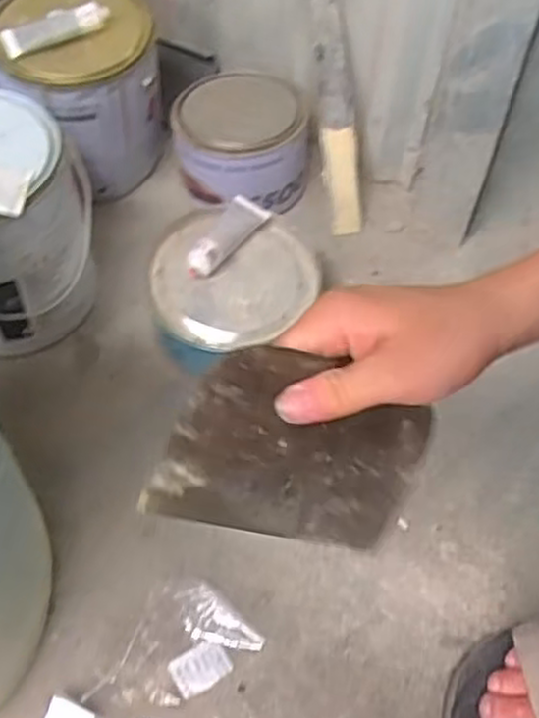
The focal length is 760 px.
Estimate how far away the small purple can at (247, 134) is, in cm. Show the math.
Endpoints: (265, 74), (265, 208)
True size ≈ 13.8 cm
Size in the image = 208 - 74 = 134 px
Depth = focal length · true size / size in the image = 760 · 13.8 / 134 = 78.3 cm
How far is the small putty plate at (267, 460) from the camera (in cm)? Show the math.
Endpoints: (174, 425), (416, 469)
True size ≈ 13.3 cm
Size in the image = √((416 - 174)² + (469 - 425)²) = 246 px
Depth = focal length · true size / size in the image = 760 · 13.3 / 246 = 41.1 cm
